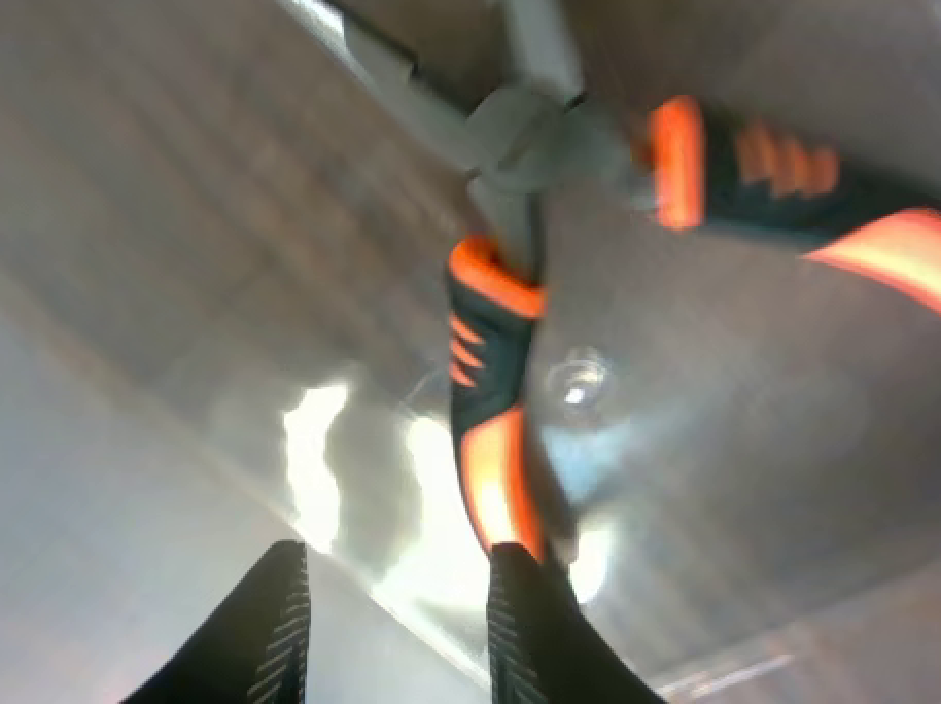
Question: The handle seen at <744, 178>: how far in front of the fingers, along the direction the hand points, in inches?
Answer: 1.2

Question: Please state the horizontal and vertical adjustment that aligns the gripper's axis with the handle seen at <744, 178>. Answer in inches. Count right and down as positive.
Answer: [2.1, -2.0]

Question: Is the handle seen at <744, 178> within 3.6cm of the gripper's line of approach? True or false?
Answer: false

